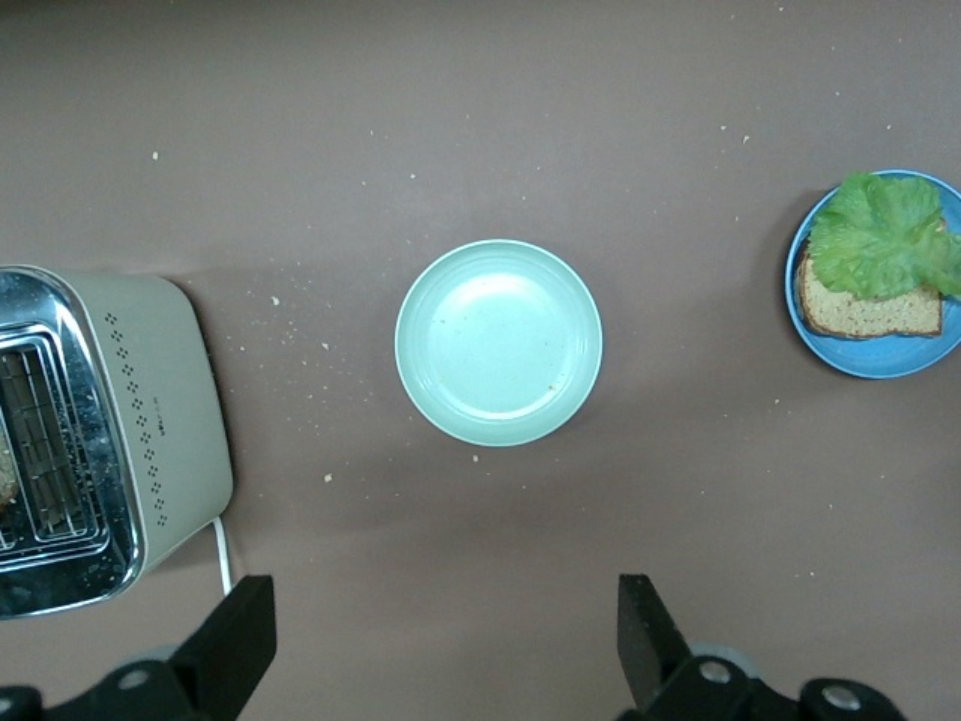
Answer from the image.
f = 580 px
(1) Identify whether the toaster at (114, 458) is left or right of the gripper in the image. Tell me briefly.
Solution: Relative to the gripper, the toaster at (114, 458) is on the left.
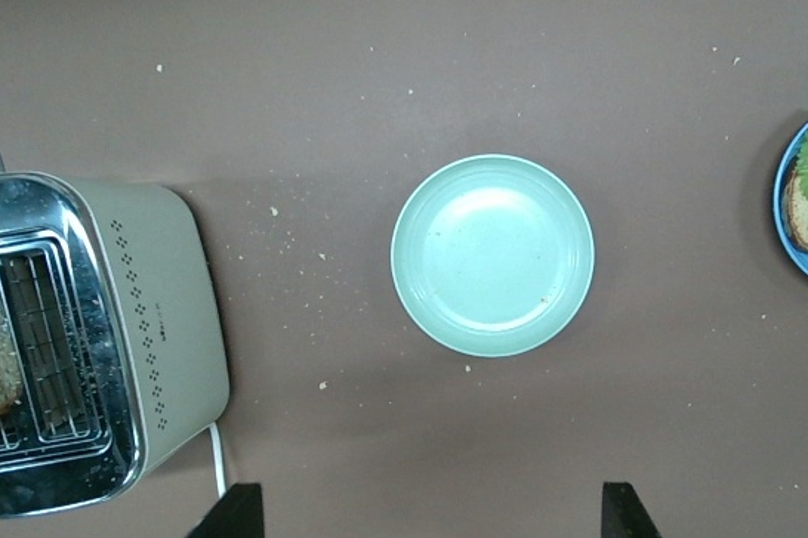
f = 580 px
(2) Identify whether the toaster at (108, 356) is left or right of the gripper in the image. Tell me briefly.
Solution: Relative to the gripper, the toaster at (108, 356) is on the left.
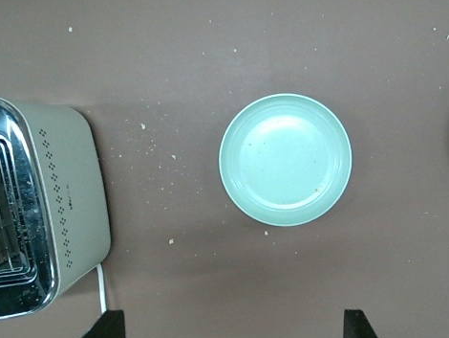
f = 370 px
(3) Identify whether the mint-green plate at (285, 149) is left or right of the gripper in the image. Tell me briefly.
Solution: Relative to the gripper, the mint-green plate at (285, 149) is on the right.
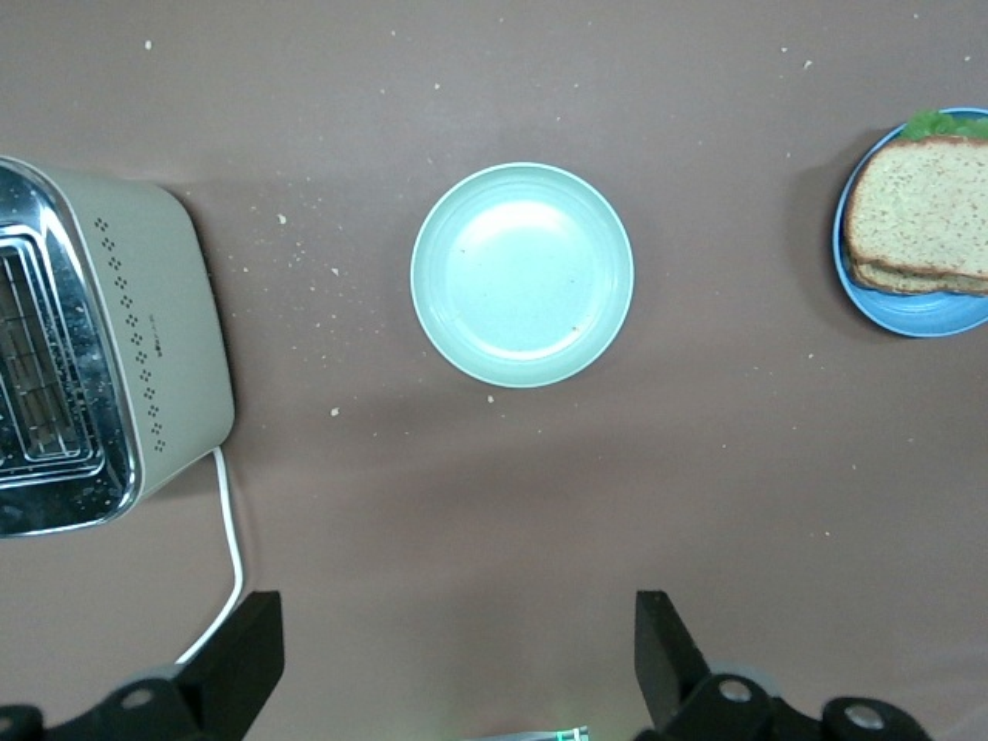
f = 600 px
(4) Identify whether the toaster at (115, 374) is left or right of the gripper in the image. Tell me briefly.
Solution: Relative to the gripper, the toaster at (115, 374) is on the left.
